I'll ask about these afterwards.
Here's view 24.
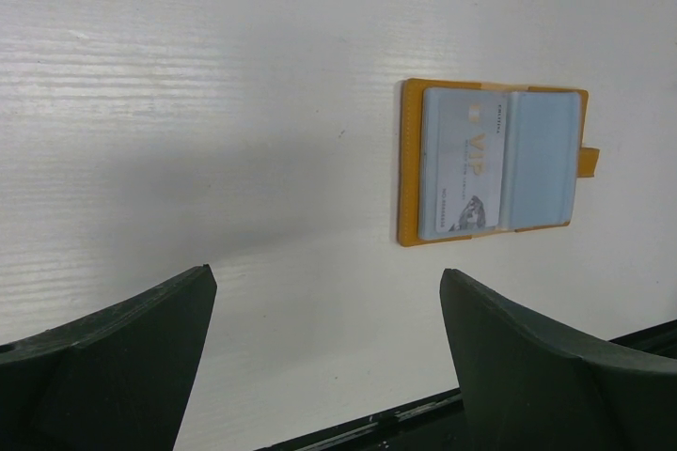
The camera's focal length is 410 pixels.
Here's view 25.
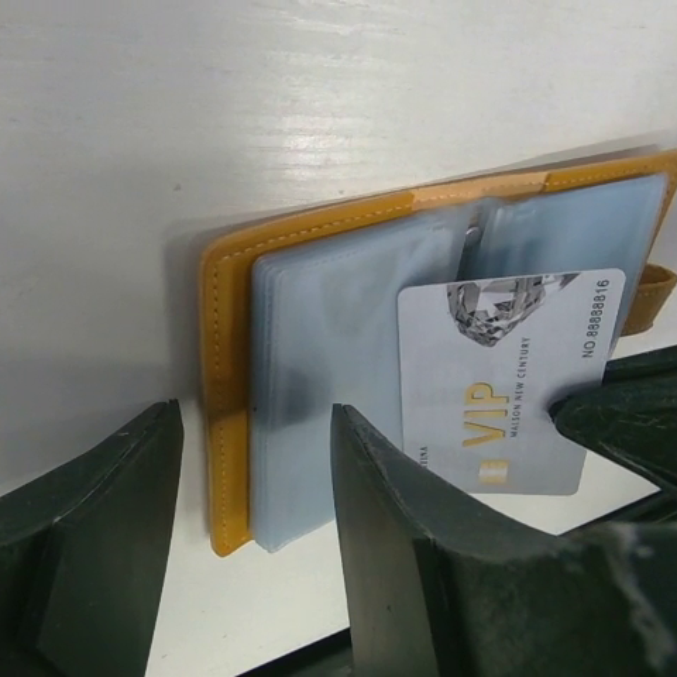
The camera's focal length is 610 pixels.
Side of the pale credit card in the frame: right.
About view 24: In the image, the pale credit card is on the right.
